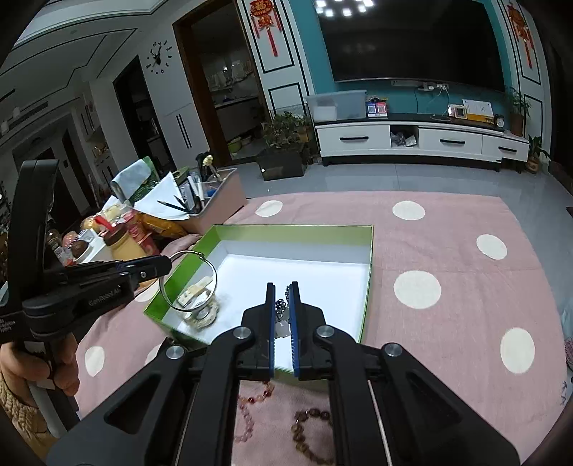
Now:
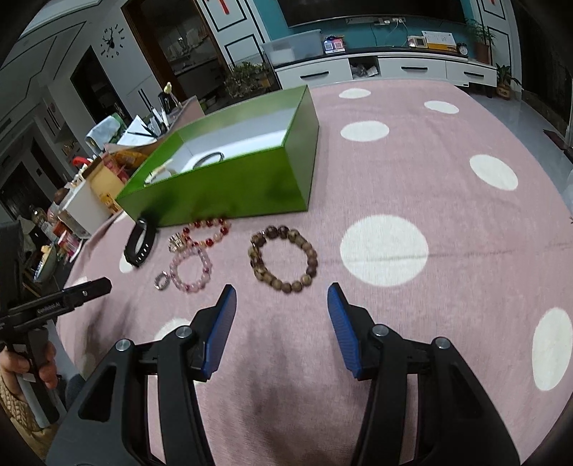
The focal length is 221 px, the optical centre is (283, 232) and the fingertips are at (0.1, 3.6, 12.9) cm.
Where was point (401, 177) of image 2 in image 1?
[438, 368]
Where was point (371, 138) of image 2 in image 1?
[423, 305]
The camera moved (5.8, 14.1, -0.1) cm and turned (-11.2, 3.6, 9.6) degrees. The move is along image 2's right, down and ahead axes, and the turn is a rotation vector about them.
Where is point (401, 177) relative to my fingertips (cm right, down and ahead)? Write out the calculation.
Match in image 1: (438, 368)
Lens distortion: too large to triangulate
Estimated depth ≈ 20.1 cm
Right of the camera ≈ 12.3 cm
Down from the camera ≈ -5.8 cm
Offset = (right, down, depth) − fingertips = (12.3, -5.8, 20.1) − (0.1, 3.6, 12.9) = (12.2, -9.4, 7.2) cm
Between the fingers? no
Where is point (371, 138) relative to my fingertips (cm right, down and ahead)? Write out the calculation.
Match in image 1: (423, 305)
Lens distortion: too large to triangulate
Estimated depth ≈ 26.1 cm
Right of the camera ≈ 11.9 cm
Down from the camera ≈ -12.7 cm
Offset = (right, down, depth) − fingertips = (11.9, -12.7, 26.1) − (0.1, 3.6, 12.9) = (11.8, -16.3, 13.2) cm
Between the fingers? no
